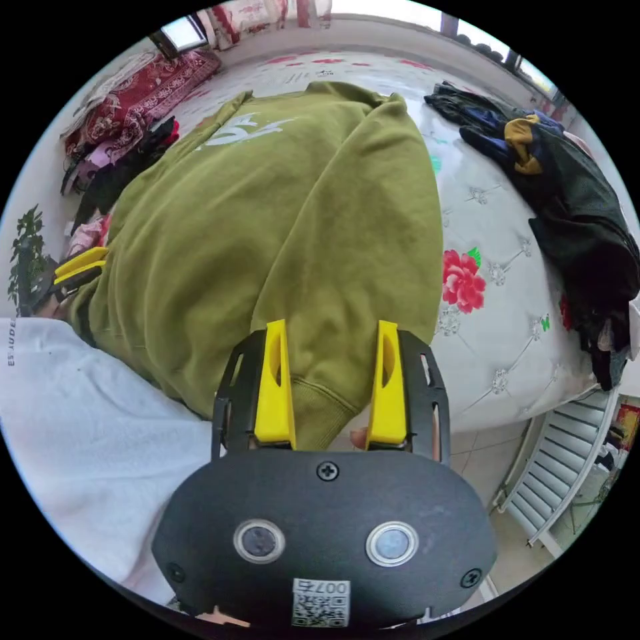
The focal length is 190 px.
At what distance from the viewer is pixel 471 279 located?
0.599 ft

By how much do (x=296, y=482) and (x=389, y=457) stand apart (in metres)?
0.029

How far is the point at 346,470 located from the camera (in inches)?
1.77

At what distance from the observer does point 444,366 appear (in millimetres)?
179

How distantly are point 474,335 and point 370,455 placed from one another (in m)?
0.213

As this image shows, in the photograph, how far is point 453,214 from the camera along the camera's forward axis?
18.9 cm

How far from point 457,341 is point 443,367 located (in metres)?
0.035

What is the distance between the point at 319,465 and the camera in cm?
4.7

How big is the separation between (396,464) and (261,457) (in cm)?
4.1

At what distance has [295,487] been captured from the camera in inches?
1.62

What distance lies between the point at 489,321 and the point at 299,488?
26.1 centimetres

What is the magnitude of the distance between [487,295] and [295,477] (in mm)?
269

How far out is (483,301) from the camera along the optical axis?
0.180 meters

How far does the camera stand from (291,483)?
0.139 ft

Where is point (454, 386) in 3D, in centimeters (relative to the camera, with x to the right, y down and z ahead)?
(15.2, 6.7, 17.7)

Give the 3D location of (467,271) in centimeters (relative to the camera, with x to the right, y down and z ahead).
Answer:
(18.0, -7.0, 18.3)

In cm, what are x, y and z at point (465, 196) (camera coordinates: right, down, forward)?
(21.5, -19.8, 18.9)

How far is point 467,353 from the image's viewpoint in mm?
178
